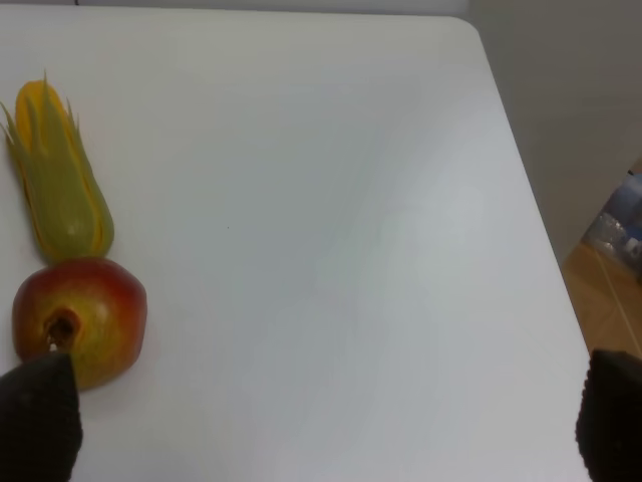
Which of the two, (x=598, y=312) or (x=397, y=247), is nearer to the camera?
(x=397, y=247)

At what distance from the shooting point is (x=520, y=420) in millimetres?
380

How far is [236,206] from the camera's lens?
48.0 centimetres

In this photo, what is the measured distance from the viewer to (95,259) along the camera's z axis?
370 mm

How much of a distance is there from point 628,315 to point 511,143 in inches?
46.84

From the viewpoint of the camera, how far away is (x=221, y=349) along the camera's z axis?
40.3 cm

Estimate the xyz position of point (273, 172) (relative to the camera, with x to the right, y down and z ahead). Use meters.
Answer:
(-0.038, -0.061, 0.504)

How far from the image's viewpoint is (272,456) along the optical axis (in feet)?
1.19

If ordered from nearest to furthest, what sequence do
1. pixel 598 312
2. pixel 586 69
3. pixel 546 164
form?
pixel 586 69 → pixel 546 164 → pixel 598 312

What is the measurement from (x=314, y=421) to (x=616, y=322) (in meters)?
1.35

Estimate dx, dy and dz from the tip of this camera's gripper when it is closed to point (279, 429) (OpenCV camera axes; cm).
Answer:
(-2.9, 8.2, 25.2)

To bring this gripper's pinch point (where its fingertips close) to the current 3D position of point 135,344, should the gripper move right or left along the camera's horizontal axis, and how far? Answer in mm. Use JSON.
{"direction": "left", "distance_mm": 112}

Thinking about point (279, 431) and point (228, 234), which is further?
point (228, 234)

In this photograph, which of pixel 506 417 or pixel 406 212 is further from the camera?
pixel 406 212

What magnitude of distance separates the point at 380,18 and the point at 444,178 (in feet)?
0.76

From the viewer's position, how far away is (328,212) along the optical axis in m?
0.48

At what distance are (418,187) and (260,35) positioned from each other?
0.25 metres

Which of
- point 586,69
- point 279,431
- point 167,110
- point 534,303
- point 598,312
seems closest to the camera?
point 279,431

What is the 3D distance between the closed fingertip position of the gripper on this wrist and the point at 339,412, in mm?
270

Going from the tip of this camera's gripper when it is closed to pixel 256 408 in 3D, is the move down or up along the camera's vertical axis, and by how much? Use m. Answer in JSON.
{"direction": "down", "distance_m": 0.072}

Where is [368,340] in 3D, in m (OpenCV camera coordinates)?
(0.034, 0.065, 0.410)

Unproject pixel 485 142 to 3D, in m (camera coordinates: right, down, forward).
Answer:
(0.145, -0.090, 0.530)

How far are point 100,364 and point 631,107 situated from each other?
0.78m

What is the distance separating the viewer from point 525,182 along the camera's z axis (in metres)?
0.50

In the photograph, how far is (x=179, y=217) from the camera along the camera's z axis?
0.47m

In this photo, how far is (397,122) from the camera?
1.785 feet

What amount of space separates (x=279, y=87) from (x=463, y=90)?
17.4 centimetres
